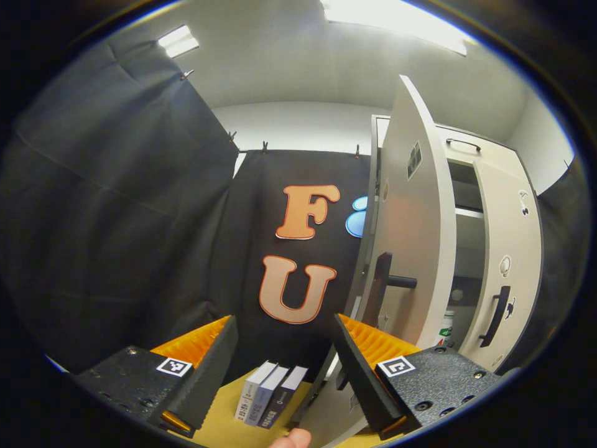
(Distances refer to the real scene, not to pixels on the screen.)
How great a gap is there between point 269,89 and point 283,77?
0.648 ft

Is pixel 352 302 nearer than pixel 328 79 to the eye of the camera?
Yes

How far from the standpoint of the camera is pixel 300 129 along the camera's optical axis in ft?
3.87

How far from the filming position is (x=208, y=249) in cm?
74.3

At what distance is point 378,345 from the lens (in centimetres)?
9.0

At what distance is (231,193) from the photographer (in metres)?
0.92

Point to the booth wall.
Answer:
(108, 217)

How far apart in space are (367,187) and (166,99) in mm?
891

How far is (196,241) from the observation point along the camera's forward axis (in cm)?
69.8

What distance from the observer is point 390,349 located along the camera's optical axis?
84 mm

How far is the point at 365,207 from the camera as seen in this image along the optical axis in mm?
799

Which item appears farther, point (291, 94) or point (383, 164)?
point (291, 94)

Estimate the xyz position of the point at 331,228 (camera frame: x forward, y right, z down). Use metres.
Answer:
(0.804, 0.134, 0.019)

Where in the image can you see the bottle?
(445,326)

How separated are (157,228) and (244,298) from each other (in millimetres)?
491

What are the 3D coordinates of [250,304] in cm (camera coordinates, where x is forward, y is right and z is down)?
(76.7, -20.2, 39.1)

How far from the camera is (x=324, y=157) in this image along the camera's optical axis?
941 mm

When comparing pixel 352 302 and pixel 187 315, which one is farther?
pixel 187 315

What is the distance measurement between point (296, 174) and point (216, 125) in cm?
47.3
